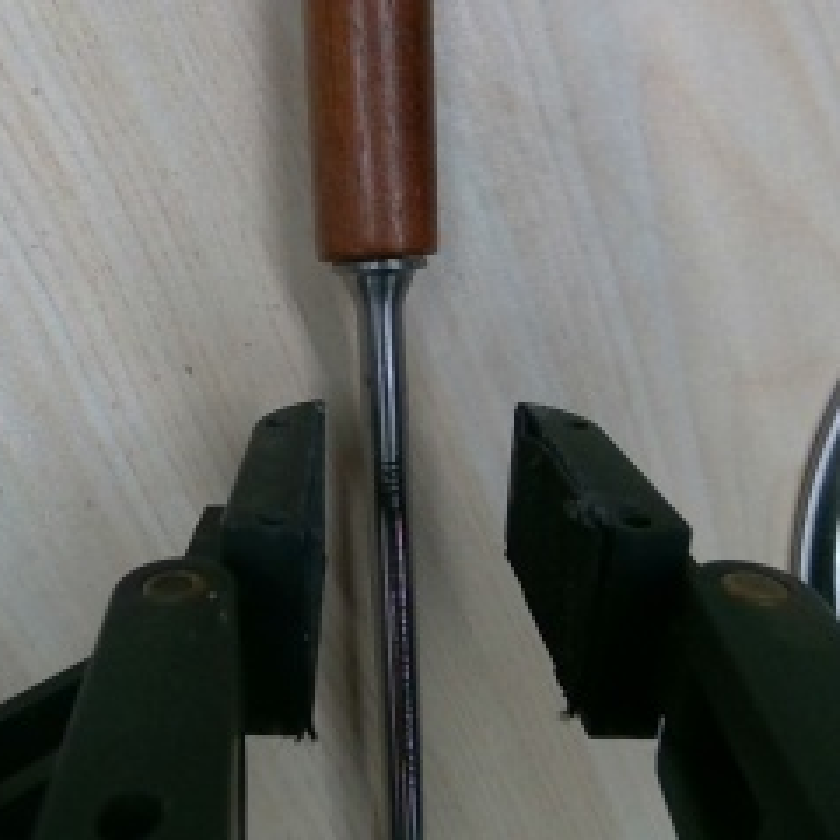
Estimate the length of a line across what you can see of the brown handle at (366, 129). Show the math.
Real span ≈ 1.6 cm
Endpoints: (312, 131), (431, 128)
Apparent span = √((431 - 312)² + (131 - 128)²) = 119 px
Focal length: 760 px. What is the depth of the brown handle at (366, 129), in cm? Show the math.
Distance = focal length × real span / apparent span = 760 × 1.6 / 119 = 10.2 cm
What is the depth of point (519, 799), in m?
0.15
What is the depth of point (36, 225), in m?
0.11
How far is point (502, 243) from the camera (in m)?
0.13
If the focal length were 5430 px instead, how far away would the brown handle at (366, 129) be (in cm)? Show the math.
Distance = focal length × real span / apparent span = 5430 × 1.6 / 119 = 73.0 cm
